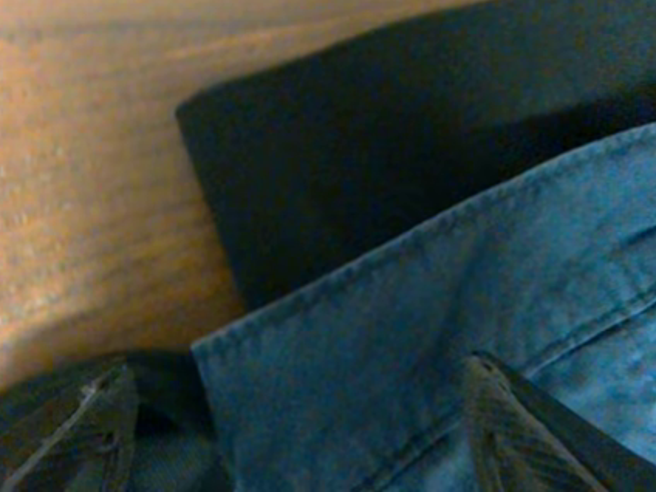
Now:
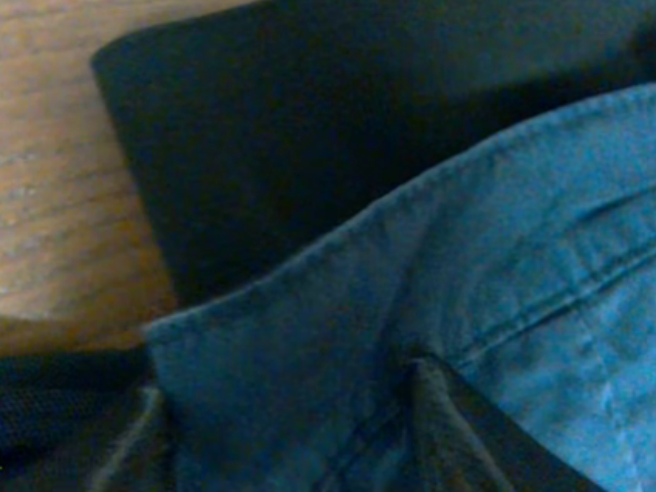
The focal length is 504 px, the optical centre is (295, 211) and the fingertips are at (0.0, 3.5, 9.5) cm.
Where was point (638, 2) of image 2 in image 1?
out of view
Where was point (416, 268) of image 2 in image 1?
[465, 287]
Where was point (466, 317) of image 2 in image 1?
[520, 338]
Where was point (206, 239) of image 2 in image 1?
[270, 262]
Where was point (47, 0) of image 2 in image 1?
[140, 59]
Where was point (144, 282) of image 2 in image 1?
[221, 300]
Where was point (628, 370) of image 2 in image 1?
out of view
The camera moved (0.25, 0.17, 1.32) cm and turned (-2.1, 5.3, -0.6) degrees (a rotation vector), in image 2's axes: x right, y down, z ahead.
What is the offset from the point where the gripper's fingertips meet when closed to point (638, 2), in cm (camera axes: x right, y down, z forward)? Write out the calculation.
Match in image 1: out of view, so can't triangulate
Depth ≈ 12.8 cm
Right of the camera = (x - centre x) * depth / focal length = (638 - 295) * 12.8 / 504 = 8.7 cm
Down from the camera = (y - centre y) * depth / focal length = (2 - 211) * 12.8 / 504 = -5.3 cm
From the fingertips = (right, down, depth) - fingertips = (8.7, -5.3, 12.8) - (0.0, 3.5, 9.5) = (8.7, -8.8, 3.3) cm
Would closing now pinch that exact spot? no
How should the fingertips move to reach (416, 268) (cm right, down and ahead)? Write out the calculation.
Match in image 1: (465, 287)
Lens distortion: small
Corrected for the turn = (465, 287) rotated by (2.1, -5.3, 0.6) degrees = (413, 268)
Shift in x = 413 - 416 = -3 px, too small to triangulate
Depth ≈ 9.8 cm
Right of the camera = (x - centre x) * depth / focal length = (416 - 295) * 9.8 / 504 = 2.4 cm
Down from the camera = (y - centre y) * depth / focal length = (268 - 211) * 9.8 / 504 = 1.1 cm
From the fingertips = (right, down, depth) - fingertips = (2.4, 1.1, 9.8) - (0.0, 3.5, 9.5) = (2.4, -2.4, 0.3) cm
Would closing now pinch that exact spot? no
